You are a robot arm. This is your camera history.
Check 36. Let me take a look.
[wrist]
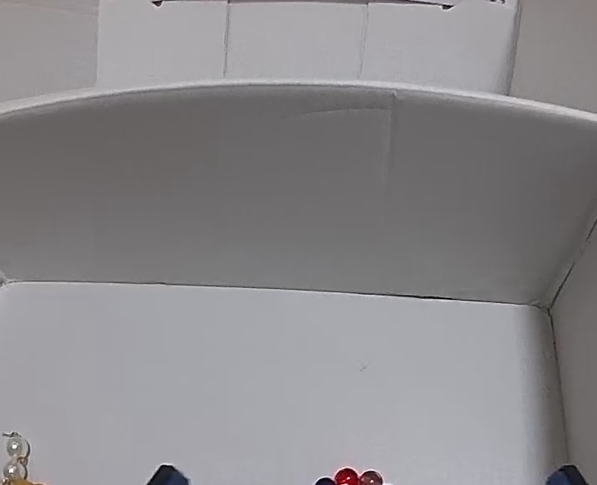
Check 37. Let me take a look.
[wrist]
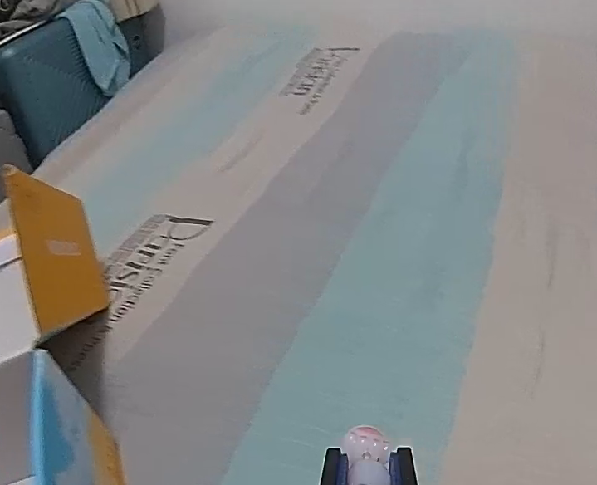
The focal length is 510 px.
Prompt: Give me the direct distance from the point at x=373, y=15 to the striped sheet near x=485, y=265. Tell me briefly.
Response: 32.5 inches or so.

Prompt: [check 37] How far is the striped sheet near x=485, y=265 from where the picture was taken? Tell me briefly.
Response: Estimated at 18.9 inches.

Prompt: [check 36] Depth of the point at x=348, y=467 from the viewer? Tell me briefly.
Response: 7.9 inches.

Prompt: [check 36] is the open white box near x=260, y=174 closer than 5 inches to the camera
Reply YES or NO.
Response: NO

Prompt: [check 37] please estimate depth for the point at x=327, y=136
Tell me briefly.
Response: Roughly 30.4 inches from the viewpoint.

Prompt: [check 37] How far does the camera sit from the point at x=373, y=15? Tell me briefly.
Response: Close to 43.1 inches.

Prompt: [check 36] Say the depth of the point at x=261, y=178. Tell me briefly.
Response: It's 8.2 inches away.

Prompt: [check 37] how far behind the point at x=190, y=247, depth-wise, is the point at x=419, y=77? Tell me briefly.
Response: The point at x=419, y=77 sits 11.7 inches further back.

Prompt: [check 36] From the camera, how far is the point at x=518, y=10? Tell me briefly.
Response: Close to 13.9 inches.

